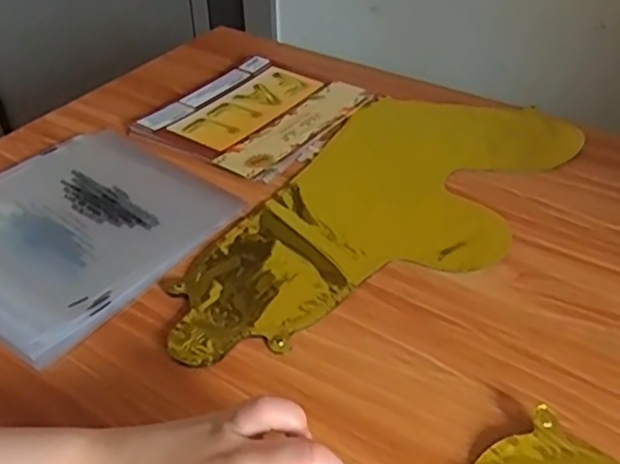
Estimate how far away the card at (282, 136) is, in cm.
65.0
